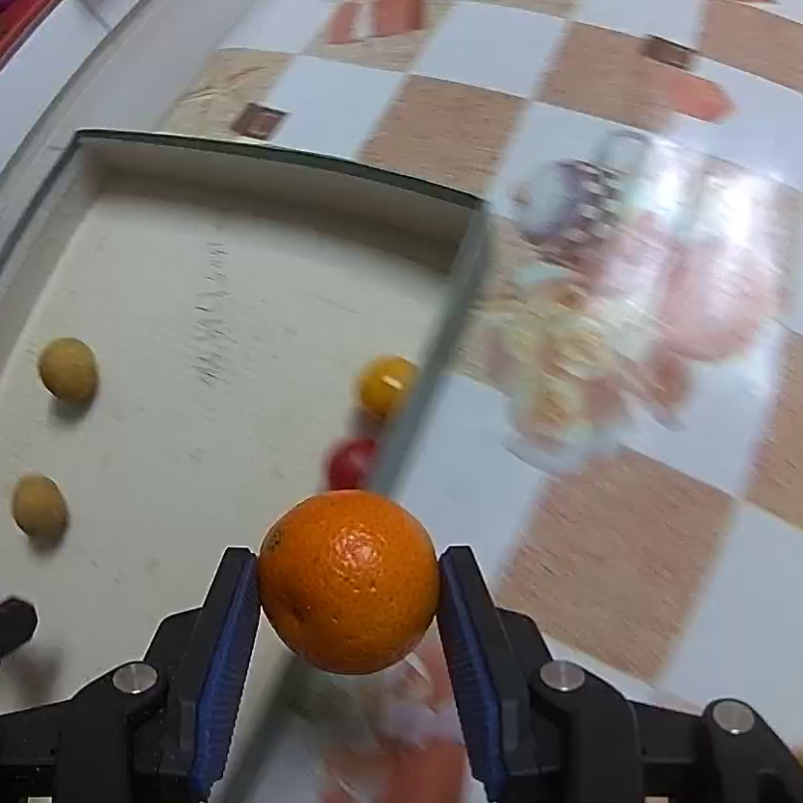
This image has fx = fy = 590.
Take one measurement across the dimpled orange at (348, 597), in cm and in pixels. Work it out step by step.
Real size ≈ 3.6 cm
Edge pixels: (348, 490), (348, 673)
Size in pixels = 673 - 490 = 183 px
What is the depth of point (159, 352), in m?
0.24
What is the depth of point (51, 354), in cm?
22.3
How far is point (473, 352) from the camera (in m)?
0.20
